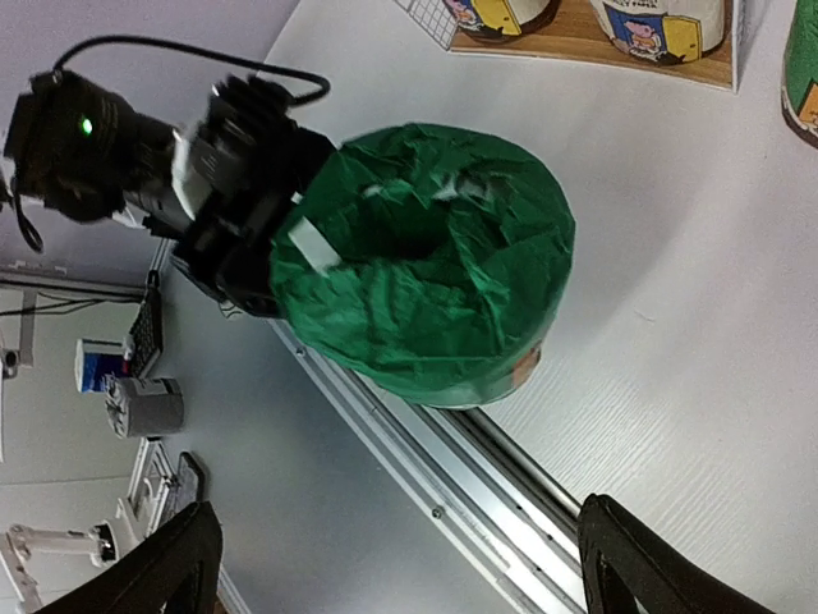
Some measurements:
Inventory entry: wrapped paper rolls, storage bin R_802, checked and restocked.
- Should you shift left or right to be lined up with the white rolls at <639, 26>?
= right
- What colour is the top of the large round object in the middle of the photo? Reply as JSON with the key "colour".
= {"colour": "green"}
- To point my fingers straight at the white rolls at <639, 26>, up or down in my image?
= up
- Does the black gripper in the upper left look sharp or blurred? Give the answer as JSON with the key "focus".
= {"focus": "blurred"}
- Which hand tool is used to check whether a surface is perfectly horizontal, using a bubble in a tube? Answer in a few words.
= A spirit level
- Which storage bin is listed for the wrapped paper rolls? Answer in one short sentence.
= The storage bin listed is R_802.
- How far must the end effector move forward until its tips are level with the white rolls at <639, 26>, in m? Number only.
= 0.243
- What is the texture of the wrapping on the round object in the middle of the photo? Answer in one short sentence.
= The wrapping is crinkled and creased.
